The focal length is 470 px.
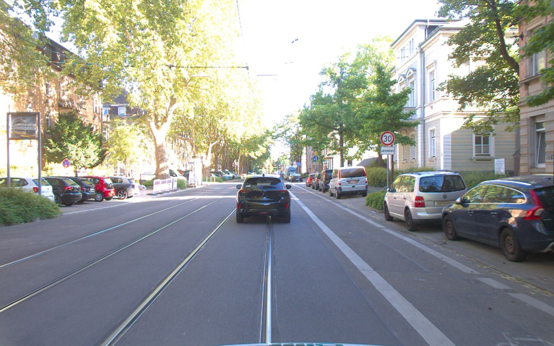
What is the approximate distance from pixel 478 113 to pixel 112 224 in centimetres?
2380

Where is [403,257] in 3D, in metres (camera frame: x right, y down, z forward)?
(2.36, 1.61, 9.00)

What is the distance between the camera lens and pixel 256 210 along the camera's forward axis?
13448 mm

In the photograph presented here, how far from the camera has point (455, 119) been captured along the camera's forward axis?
2956 centimetres

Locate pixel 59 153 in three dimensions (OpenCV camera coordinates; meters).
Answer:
(-21.33, -1.54, 44.72)

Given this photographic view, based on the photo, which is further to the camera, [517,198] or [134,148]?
[134,148]

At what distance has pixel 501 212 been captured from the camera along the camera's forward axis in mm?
9078

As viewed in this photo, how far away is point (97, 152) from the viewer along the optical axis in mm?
47499

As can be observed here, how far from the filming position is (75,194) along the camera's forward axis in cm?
2315

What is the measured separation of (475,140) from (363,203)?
34.6ft

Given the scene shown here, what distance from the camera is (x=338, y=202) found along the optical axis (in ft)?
86.9

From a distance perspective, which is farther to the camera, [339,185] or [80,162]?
[80,162]

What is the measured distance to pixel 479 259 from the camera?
30.1ft

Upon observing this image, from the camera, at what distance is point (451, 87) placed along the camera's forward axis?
23684 mm

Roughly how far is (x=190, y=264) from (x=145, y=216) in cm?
996

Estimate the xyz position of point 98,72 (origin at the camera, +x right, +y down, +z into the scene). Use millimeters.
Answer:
(-15843, -8059, 40273)

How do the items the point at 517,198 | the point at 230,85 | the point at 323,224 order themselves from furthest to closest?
the point at 230,85 > the point at 323,224 > the point at 517,198

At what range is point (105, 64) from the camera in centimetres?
3928

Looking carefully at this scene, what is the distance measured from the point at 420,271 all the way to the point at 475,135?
24.3 metres

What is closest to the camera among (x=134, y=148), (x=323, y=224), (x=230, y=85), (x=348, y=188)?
(x=323, y=224)

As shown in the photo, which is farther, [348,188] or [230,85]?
[230,85]

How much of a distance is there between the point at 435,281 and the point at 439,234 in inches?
227

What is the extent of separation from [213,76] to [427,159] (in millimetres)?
20594
